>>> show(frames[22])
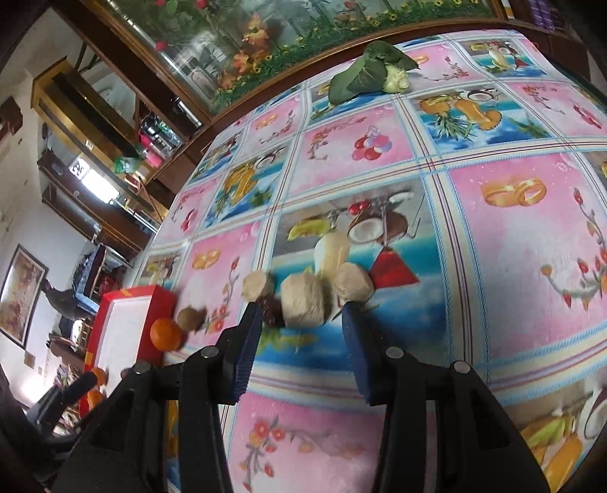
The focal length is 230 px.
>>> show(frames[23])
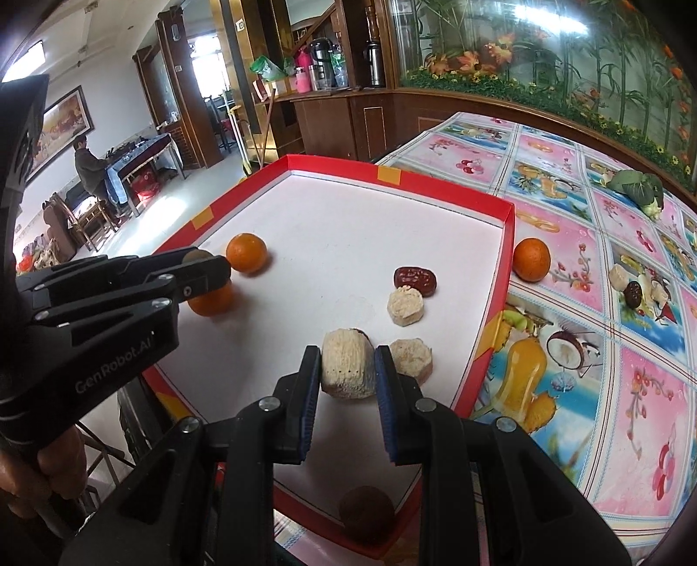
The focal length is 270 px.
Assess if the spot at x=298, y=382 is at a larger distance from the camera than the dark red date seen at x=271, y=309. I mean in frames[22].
No.
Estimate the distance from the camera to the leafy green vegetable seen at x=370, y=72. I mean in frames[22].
I'd say 22.2 cm.
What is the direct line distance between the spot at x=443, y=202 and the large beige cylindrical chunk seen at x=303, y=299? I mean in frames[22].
roughly 10.5 cm
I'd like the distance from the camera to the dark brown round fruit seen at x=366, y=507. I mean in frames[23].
Roughly 8.4 cm from the viewpoint.
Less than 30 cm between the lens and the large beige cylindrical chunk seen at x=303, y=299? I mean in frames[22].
Yes.
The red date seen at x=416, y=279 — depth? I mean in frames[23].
Its depth is about 16.1 cm.
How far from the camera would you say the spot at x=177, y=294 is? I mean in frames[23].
I'd estimate 10.2 cm.
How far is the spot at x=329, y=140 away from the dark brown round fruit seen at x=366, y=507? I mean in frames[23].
roughly 163.4 cm
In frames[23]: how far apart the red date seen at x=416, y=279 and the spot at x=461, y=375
It's about 6.4 cm.
